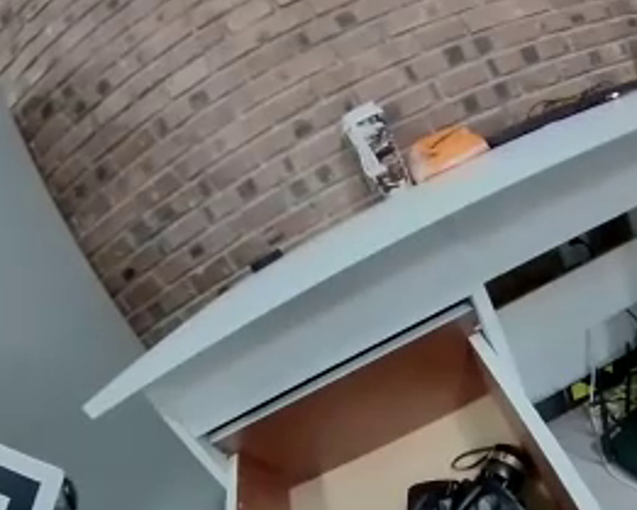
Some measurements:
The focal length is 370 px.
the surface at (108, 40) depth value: 32.7 inches
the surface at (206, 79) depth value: 32.7 inches
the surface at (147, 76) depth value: 32.9 inches
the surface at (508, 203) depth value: 11.1 inches
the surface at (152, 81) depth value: 33.0 inches
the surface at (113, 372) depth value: 28.0 inches
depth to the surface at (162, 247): 34.8 inches
